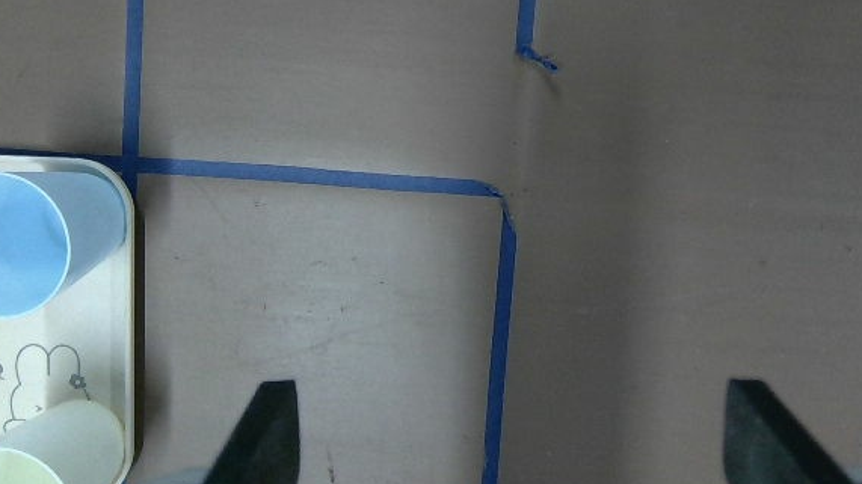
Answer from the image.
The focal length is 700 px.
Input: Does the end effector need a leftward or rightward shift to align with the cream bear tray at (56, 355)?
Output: left
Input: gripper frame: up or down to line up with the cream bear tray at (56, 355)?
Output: down
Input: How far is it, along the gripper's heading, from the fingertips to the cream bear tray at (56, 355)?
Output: approx. 282 mm
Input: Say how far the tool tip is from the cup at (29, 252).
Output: approx. 379 mm
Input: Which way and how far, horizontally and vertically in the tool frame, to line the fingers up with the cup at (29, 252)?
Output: 275 mm to the left, 36 mm down
